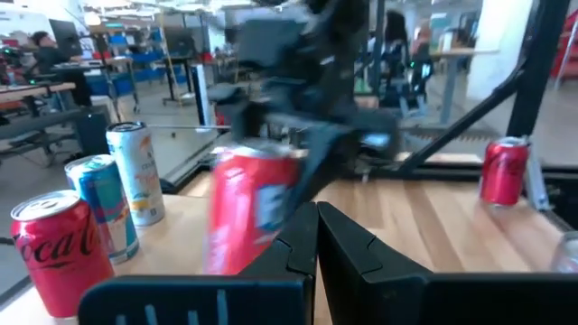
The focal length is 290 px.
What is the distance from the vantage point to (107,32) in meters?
4.465

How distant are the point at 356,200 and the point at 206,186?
1.144ft

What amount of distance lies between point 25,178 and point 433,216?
4.001 metres

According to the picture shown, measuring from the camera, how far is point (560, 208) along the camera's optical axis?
25.25 inches

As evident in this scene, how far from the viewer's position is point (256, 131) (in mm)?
269

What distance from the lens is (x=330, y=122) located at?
0.240 m

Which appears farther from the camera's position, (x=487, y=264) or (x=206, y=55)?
(x=206, y=55)

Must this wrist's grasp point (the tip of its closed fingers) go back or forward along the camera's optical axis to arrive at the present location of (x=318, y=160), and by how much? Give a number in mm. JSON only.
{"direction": "forward", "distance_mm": 110}

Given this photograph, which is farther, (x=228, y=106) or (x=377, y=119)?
(x=228, y=106)

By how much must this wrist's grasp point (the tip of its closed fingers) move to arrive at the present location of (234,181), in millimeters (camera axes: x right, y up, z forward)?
(-52, 7, 106)

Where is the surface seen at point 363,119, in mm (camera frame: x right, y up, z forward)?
(52, 33, 209)

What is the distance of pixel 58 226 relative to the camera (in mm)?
274

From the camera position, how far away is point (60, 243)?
0.910 ft

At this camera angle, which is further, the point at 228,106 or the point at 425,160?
the point at 425,160

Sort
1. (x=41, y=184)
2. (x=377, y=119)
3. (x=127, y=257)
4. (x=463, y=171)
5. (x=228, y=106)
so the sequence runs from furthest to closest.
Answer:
1. (x=41, y=184)
2. (x=463, y=171)
3. (x=127, y=257)
4. (x=228, y=106)
5. (x=377, y=119)

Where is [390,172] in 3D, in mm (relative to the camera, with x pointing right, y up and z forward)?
(238, -17, 699)

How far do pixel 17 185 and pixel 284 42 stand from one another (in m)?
3.876

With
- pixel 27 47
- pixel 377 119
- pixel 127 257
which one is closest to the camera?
pixel 377 119

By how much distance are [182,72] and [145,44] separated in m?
0.724

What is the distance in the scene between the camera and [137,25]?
4848 mm

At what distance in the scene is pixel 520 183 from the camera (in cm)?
53.6

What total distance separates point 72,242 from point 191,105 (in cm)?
552.4

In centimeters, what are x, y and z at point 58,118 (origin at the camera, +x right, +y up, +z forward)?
(-259.1, 52.3, 322.4)

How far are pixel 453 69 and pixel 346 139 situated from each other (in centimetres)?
437.4

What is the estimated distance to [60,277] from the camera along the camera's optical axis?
0.942 feet

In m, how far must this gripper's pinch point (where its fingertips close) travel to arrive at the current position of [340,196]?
0.530

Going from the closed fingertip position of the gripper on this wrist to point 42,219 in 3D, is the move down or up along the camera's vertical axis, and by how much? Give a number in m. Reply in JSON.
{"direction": "down", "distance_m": 0.030}
